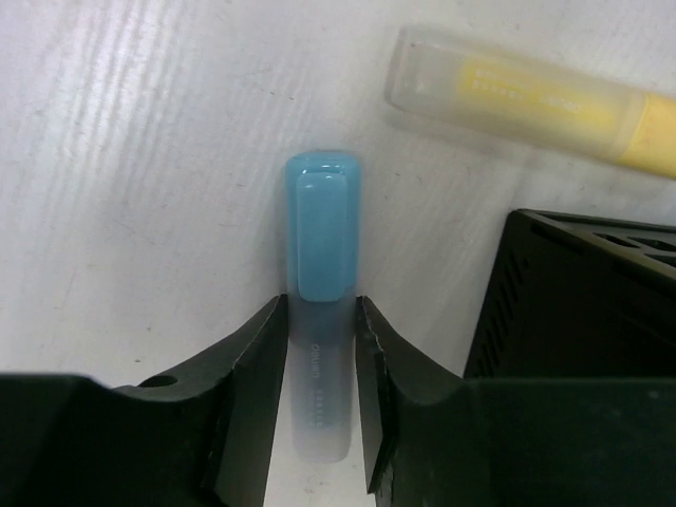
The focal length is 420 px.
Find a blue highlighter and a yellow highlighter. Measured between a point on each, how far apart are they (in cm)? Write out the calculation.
Blue highlighter: at (322, 179), depth ≈ 12.0 cm
Yellow highlighter: at (447, 78), depth ≈ 12.0 cm
Difference across the image ≈ 4.7 cm
Depth difference = 12.0 - 12.0 = 0.0 cm
Straight-line distance = √(difference across the image² + depth difference²) = √(4.7² + 0.0²) = 4.7 cm
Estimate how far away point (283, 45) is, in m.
0.120
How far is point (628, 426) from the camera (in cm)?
3.2
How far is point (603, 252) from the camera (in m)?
0.107
